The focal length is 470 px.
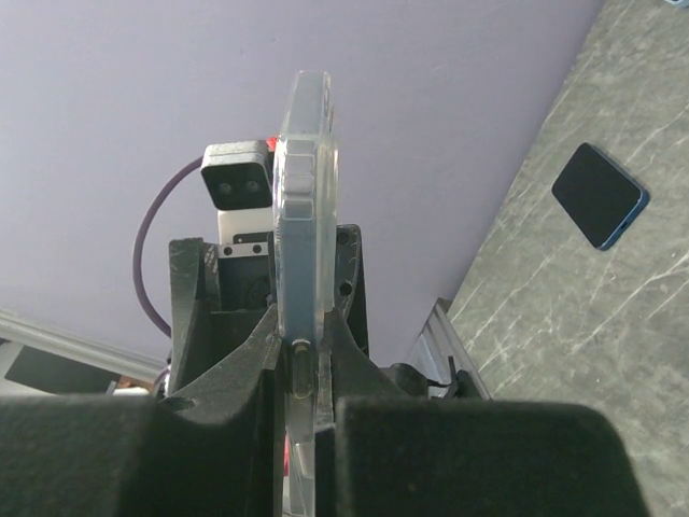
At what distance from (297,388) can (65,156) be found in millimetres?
771

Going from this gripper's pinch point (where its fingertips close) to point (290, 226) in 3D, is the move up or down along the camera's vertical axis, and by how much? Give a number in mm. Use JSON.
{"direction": "up", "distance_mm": 25}

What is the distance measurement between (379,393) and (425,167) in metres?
0.704

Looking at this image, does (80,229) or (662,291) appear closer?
(662,291)

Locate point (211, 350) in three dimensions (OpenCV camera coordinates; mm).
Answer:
(-82, 57, 285)

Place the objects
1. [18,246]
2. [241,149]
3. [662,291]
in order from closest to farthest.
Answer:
1. [241,149]
2. [662,291]
3. [18,246]

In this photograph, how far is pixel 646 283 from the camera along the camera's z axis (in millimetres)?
415

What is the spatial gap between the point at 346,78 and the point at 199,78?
0.725 ft

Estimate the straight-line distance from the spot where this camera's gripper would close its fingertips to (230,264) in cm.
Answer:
17.7

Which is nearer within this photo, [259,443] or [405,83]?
[259,443]

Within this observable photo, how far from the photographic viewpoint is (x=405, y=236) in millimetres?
791

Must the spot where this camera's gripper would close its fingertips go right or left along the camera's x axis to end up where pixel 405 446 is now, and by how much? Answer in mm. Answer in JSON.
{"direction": "right", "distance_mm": 16}

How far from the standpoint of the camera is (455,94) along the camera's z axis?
717 mm

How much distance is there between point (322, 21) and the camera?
0.675 m

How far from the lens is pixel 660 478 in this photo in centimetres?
3.1

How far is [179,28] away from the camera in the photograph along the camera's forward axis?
66.9 cm

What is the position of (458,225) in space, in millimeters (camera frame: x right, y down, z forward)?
(189, -55, 787)

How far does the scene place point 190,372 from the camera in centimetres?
25.4

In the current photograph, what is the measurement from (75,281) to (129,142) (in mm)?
268

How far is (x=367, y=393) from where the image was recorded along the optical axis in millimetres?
81

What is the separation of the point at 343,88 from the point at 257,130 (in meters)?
0.147

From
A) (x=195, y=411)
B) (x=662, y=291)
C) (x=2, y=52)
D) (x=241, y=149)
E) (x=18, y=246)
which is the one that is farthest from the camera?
(x=18, y=246)

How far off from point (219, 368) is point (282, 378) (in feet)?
0.092

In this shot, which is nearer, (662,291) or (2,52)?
(662,291)

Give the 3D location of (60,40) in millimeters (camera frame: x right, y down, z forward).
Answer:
(-420, -323, 667)

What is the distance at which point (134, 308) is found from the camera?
2.671ft

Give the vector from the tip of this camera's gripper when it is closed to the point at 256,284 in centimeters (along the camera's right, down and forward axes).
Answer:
(-4.8, 0.0, 16.7)
